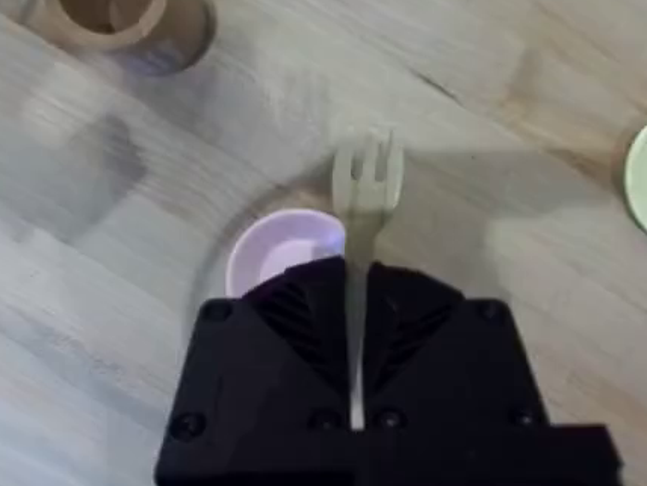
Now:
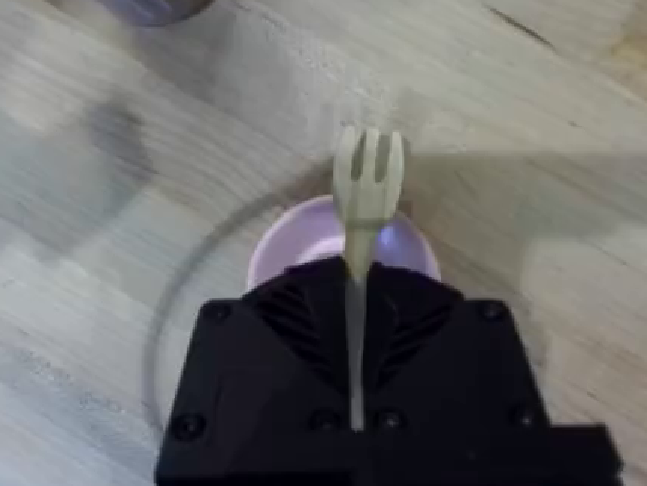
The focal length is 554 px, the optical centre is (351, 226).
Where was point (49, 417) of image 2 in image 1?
[67, 380]
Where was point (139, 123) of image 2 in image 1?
[142, 150]
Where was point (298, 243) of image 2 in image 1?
[264, 249]
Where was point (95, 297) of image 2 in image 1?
[106, 286]
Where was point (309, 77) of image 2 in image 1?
[275, 118]
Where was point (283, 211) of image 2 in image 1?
[254, 221]
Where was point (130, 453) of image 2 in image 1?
[132, 406]
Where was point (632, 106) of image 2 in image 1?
[516, 145]
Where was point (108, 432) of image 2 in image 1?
[115, 391]
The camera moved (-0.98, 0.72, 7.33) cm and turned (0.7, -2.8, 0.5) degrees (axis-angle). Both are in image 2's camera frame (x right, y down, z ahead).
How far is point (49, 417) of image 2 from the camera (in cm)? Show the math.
Match in image 1: (67, 380)
Lens distortion: small
Without the rotation = (67, 380) rotated by (-0.7, 2.8, -0.5) degrees = (101, 386)
Shift in x = 101 - 49 = 52 px
Pixels from centre = 101 - 351 = -250 px
Depth = (focal length · move right - pixels from centre · move ahead) / shift = (554 · (-0.98) - (-250) · 7.33) / 52 = (-542.92 - (-1832.5)) / 52 = 1289.58 / 52 = 24.8 cm
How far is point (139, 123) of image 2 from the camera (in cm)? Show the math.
Match in image 1: (142, 150)
Lens distortion: small
Without the rotation = (142, 150) rotated by (-0.7, 2.8, -0.5) degrees = (172, 160)
Shift in y = 160 - 123 = 37 px
Pixels from centre = 160 - 226 = -66 px
Depth = (focal length · move down - pixels from centre · move ahead) / shift = (554 · 0.72 - (-66) · 7.33) / 37 = (398.88 - (-483.78)) / 37 = 882.66 / 37 = 23.9 cm
